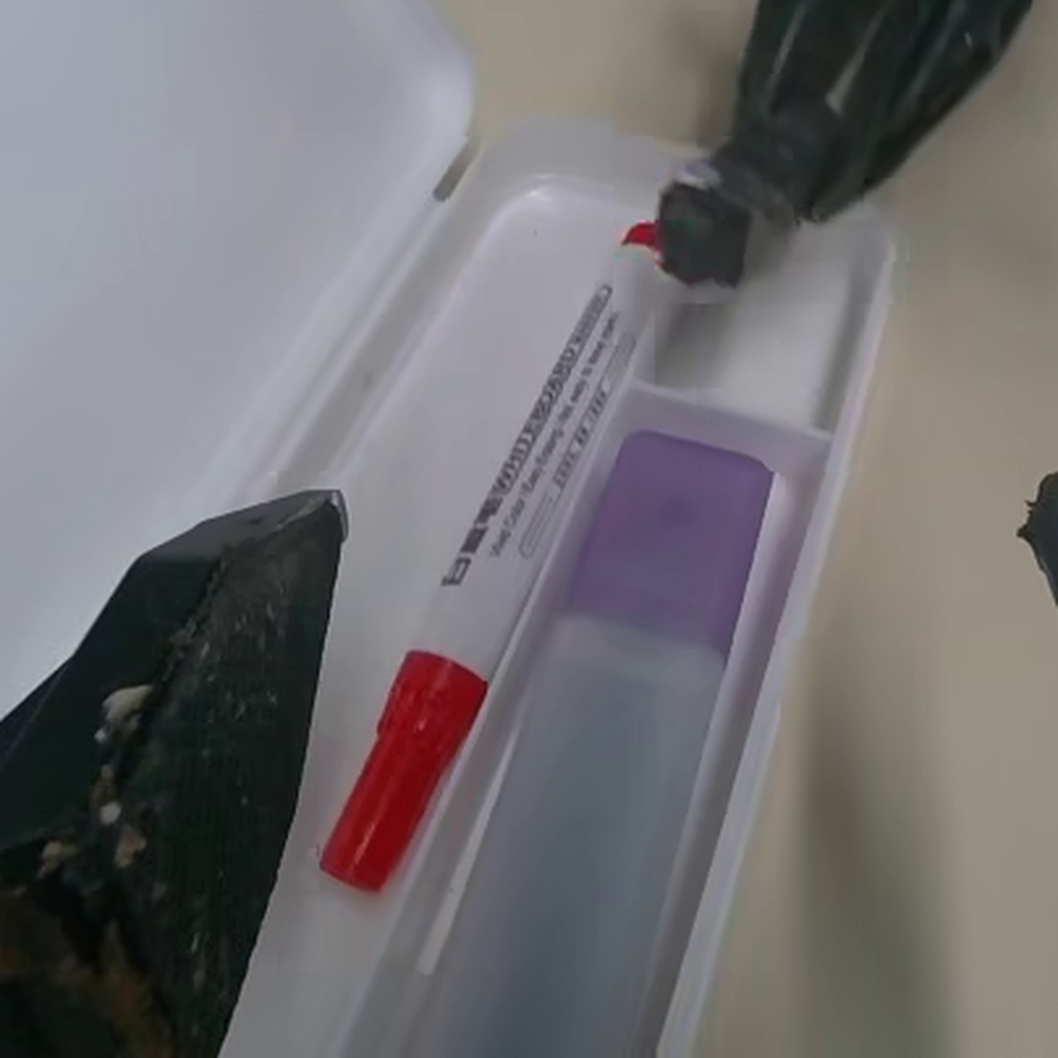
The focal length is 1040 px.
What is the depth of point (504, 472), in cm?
17.7
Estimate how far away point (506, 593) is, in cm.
16.2
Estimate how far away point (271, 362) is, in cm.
18.1
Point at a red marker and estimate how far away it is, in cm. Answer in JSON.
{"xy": [446, 671], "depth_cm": 15.1}
